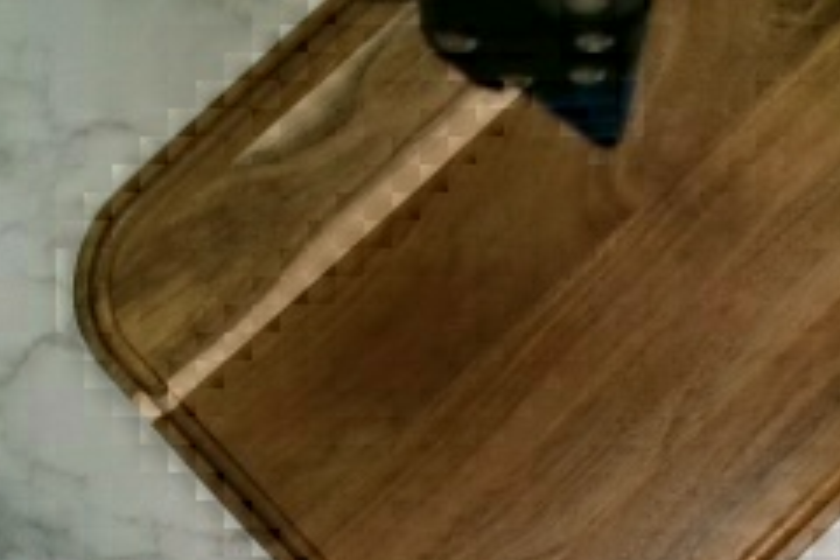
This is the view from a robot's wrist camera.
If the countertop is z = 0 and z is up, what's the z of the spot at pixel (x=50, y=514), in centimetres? 0.0 centimetres
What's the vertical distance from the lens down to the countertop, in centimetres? 45.0 centimetres
